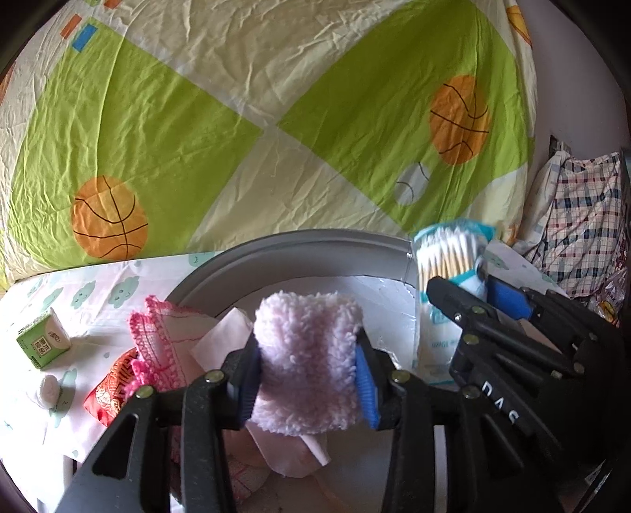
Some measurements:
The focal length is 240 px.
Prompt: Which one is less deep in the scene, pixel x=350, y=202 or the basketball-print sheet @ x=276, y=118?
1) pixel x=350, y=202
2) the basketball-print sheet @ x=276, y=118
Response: 2)

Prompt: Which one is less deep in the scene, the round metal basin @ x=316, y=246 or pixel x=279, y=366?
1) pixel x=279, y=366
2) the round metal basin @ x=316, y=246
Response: 1)

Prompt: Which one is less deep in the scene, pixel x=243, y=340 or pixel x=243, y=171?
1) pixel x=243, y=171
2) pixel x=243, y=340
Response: 2)

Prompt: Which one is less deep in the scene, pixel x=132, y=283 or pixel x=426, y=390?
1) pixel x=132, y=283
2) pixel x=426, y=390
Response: 2)

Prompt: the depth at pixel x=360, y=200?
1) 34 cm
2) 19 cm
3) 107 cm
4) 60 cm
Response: 1)

